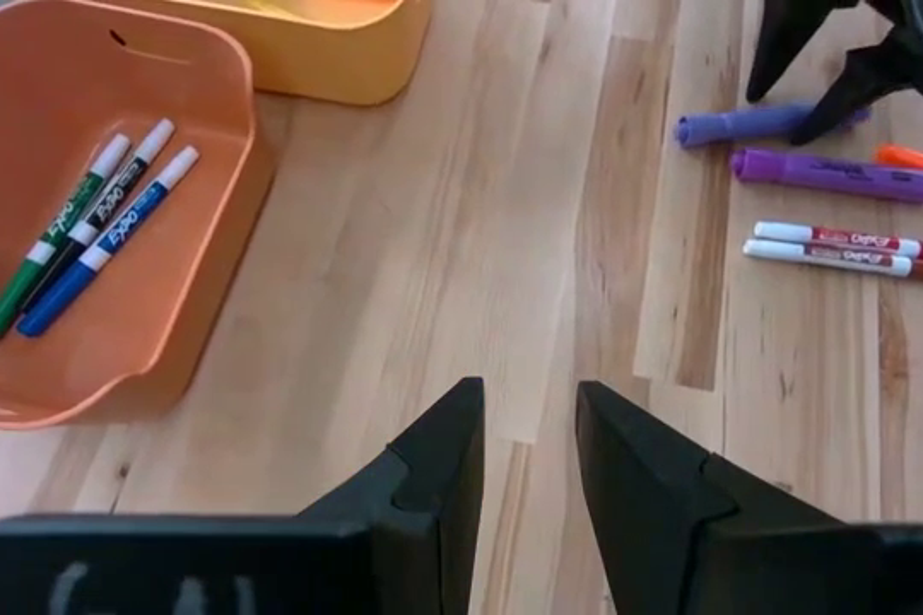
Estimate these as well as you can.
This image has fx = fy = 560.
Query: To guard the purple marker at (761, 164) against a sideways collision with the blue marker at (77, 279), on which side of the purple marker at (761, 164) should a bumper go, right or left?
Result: left
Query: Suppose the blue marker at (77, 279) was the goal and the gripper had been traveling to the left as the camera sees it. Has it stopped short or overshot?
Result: stopped short
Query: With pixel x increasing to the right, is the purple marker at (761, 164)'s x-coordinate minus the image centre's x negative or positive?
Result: positive
